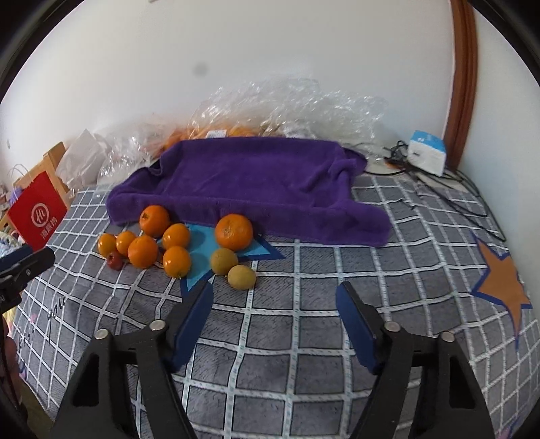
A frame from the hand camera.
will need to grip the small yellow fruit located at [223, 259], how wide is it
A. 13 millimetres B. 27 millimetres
B
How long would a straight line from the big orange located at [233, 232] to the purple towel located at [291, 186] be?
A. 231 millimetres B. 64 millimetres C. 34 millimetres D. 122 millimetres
D
